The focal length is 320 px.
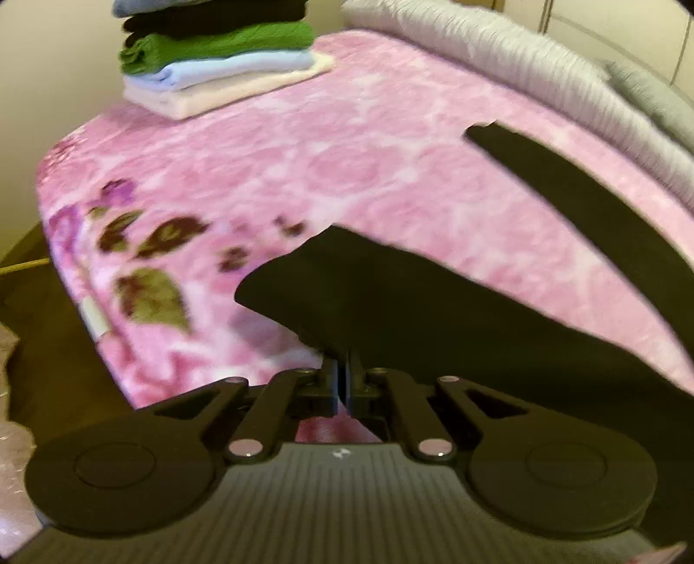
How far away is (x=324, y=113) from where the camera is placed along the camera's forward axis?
1.346ft

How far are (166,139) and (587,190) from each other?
0.591 m

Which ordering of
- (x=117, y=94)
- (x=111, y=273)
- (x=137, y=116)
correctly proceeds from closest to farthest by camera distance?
(x=111, y=273), (x=137, y=116), (x=117, y=94)

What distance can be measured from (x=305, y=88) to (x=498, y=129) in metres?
0.321

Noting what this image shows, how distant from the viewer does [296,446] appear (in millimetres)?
61

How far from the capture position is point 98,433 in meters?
0.052

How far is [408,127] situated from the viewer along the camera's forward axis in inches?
16.06

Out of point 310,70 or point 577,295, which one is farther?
point 310,70

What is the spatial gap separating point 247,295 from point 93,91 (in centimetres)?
113.2

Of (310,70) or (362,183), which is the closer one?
(362,183)

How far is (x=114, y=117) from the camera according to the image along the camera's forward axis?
388 mm

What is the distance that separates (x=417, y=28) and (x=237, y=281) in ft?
2.704

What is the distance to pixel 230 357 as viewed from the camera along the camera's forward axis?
0.192 metres

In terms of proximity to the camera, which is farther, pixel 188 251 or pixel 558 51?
pixel 558 51

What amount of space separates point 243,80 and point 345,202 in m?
0.287

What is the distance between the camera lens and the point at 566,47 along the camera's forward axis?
1.174 m

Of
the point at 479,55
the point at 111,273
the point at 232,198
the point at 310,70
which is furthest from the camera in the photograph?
the point at 479,55

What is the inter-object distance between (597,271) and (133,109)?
2.286 ft

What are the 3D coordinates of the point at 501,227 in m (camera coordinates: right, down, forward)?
(0.164, -0.047, 0.297)

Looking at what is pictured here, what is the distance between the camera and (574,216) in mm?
324

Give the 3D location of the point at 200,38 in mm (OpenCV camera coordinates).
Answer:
(-186, -314, 314)

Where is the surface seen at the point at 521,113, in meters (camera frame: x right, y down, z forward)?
(0.359, -0.319, 0.508)

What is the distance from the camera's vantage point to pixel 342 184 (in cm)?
30.9
